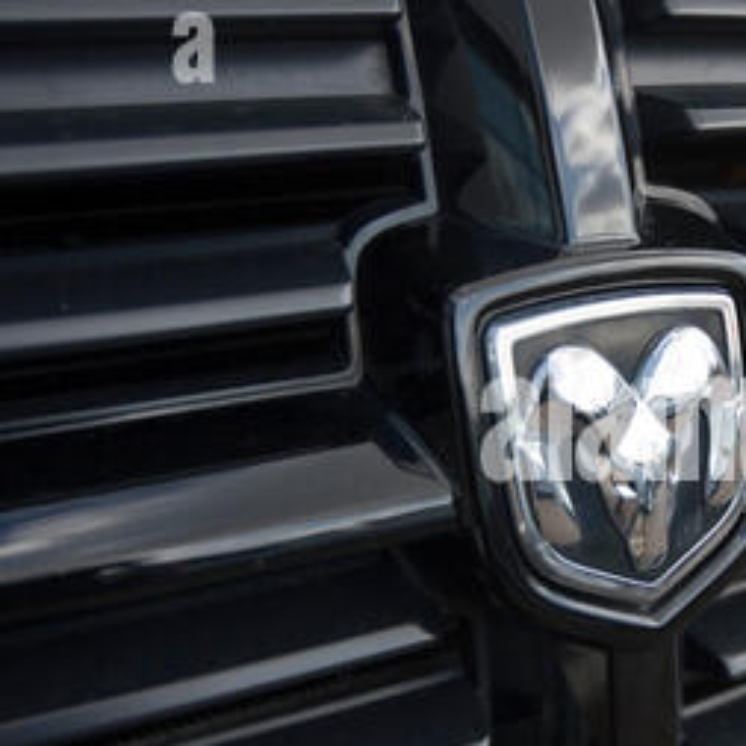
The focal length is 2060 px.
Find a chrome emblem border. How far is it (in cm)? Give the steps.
Location: (499, 499)
Edges: (582, 638), (608, 255)
Span in pixels = sqrt((608 - 582)**2 + (638 - 255)**2) = 384 px
Physical span ~ 14.4 cm
Distance from the camera = focal length * physical span / span in pixels = 2060 * 14.4 / 384 = 77.2 cm
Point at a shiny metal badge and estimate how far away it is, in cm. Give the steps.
Location: (623, 437)
Edges: (611, 600), (632, 296)
Span in pixels = sqrt((632 - 611)**2 + (600 - 296)**2) = 305 px
Physical span ~ 11.4 cm
Distance from the camera = focal length * physical span / span in pixels = 2060 * 11.4 / 305 = 77.0 cm
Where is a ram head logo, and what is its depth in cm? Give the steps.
Location: (632, 440)
Edges: (532, 493), (735, 381)
Span in pixels = sqrt((735 - 532)**2 + (493 - 381)**2) = 232 px
Physical span ~ 8.7 cm
Distance from the camera = focal length * physical span / span in pixels = 2060 * 8.7 / 232 = 77.2 cm
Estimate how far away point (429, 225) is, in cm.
79.3
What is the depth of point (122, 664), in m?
0.765
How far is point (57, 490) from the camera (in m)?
0.730
